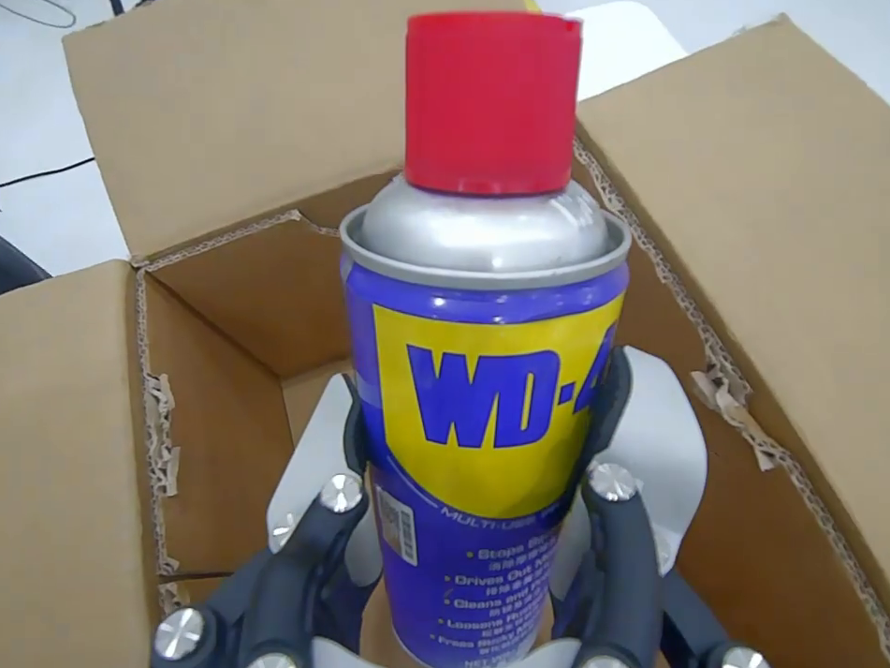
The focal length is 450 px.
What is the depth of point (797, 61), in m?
0.199
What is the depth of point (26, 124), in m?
1.476
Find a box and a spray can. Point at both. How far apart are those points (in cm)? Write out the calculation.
Box: at (89, 444), depth ≈ 17.2 cm
Spray can: at (485, 273), depth ≈ 7.8 cm
Offset across the image ≈ 16.0 cm
Depth offset = 17.2 - 7.8 = 9.4 cm
Straight-line distance = sqrt(offset across the image^2 + depth offset^2) = sqrt(16.0^2 + 9.4^2) = 18.6 cm
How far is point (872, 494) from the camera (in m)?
0.137
